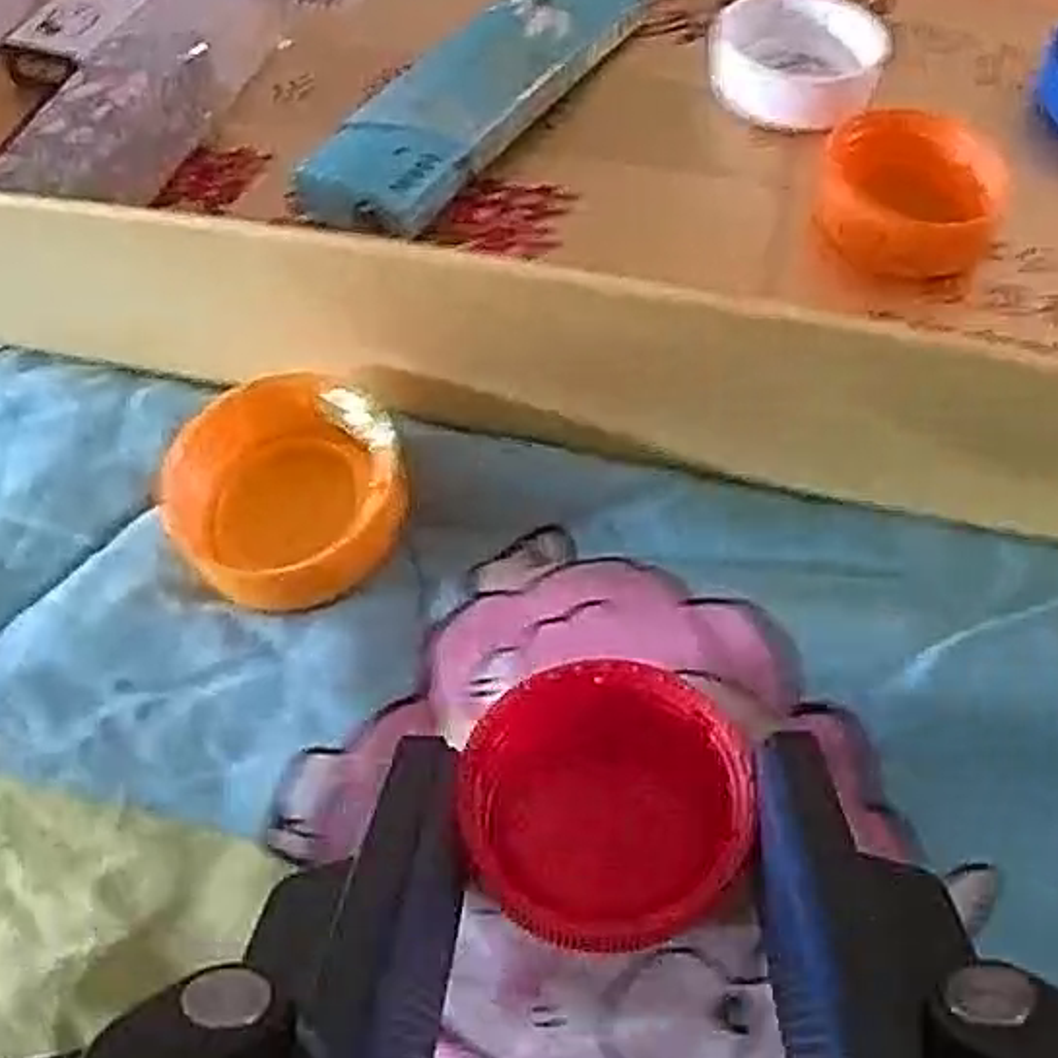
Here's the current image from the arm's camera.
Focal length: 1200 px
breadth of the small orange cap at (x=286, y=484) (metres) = 0.031
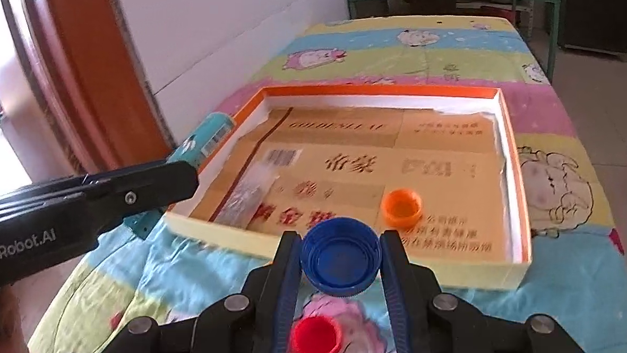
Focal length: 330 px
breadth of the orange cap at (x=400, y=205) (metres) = 0.032
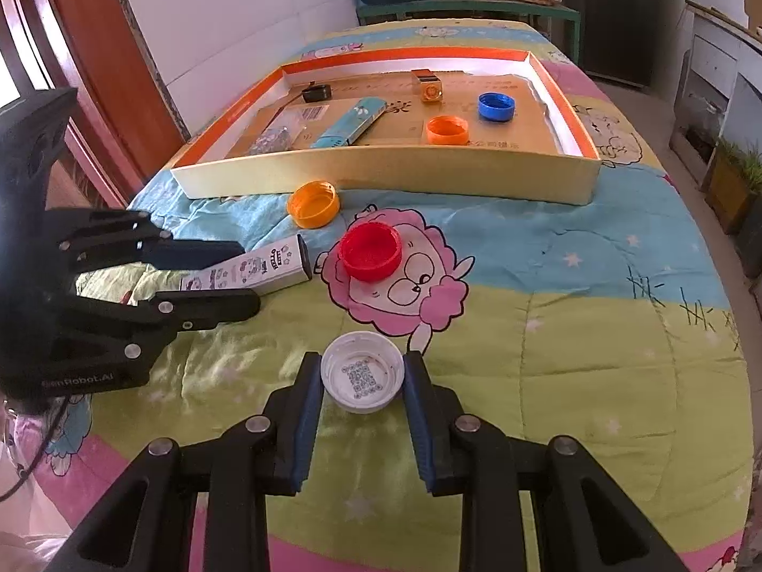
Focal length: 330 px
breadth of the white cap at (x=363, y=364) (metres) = 0.029
